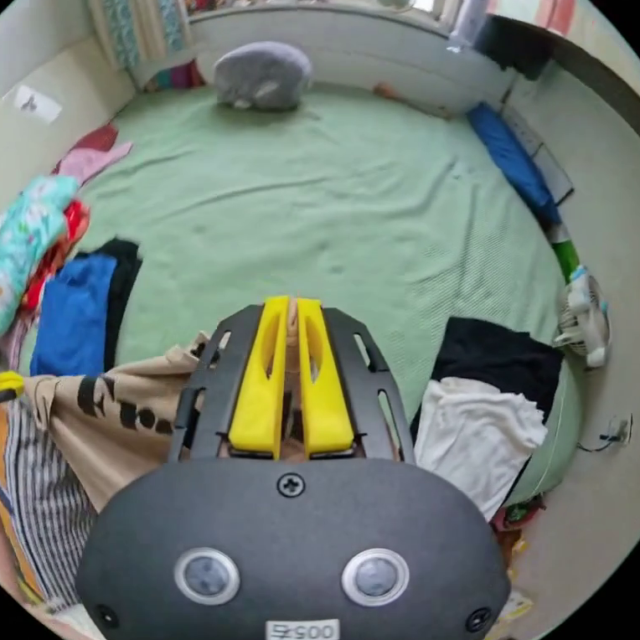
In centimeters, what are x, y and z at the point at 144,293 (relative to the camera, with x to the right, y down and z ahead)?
(-37.1, -5.2, 40.4)

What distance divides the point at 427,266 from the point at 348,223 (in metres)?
0.20

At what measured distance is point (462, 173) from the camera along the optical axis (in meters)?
0.61

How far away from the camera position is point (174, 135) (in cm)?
57.7

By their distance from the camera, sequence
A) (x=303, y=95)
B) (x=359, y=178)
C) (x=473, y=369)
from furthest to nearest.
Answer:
(x=303, y=95) > (x=359, y=178) > (x=473, y=369)

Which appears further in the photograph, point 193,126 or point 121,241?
point 193,126

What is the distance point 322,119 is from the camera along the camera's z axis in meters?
0.65

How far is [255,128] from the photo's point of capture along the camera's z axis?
0.61 m

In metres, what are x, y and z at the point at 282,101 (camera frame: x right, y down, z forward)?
(-0.119, -0.806, 0.624)

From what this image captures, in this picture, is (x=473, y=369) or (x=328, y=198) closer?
(x=473, y=369)

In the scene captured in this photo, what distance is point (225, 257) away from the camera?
0.45 m

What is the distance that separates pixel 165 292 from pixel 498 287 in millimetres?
767

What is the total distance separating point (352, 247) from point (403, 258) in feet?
0.37

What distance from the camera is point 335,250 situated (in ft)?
1.53

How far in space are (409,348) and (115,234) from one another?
2.494 feet

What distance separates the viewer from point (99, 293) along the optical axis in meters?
0.33

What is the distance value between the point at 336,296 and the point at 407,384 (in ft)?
0.68

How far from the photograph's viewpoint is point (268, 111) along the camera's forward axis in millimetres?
653

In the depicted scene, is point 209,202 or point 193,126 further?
point 193,126

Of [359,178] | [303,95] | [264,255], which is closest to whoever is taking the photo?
[264,255]

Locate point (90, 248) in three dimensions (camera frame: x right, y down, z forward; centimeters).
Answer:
(-62.7, -18.9, 42.3)

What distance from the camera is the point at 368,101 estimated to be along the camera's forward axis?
728 millimetres

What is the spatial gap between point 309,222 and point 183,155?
51.3 centimetres
